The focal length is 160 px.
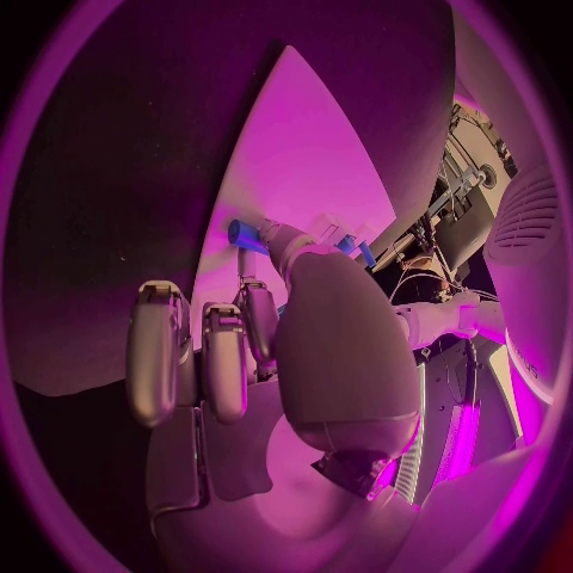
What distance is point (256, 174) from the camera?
0.09 meters

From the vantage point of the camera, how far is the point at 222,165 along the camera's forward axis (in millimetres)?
77

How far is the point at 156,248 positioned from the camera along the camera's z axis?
93 millimetres

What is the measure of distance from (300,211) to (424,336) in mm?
455

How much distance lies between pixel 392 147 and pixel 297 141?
5.07 inches

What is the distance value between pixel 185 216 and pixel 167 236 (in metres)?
0.02

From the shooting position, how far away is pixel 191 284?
14.4 cm

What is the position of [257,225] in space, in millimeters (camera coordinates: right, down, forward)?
(-21, -40, 125)

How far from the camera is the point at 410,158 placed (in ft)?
0.51

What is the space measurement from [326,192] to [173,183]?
122 mm

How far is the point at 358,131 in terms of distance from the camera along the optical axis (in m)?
0.10

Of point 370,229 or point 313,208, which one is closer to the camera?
point 313,208

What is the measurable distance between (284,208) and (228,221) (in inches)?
1.84

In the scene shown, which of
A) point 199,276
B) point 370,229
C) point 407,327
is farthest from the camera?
point 407,327

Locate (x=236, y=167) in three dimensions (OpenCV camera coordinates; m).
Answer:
(-0.026, -0.053, 0.078)

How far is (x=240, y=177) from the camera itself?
0.276ft

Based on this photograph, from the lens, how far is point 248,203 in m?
0.10

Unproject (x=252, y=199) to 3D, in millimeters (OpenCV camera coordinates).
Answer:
(-21, -47, 103)

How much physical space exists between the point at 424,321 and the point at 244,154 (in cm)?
51.0

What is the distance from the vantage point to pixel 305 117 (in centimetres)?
7.2

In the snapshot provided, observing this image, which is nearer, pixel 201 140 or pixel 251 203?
pixel 201 140

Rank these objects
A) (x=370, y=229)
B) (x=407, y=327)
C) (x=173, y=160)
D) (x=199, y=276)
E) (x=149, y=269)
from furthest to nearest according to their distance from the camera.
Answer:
(x=407, y=327) > (x=370, y=229) > (x=199, y=276) > (x=149, y=269) > (x=173, y=160)

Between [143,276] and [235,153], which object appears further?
[143,276]
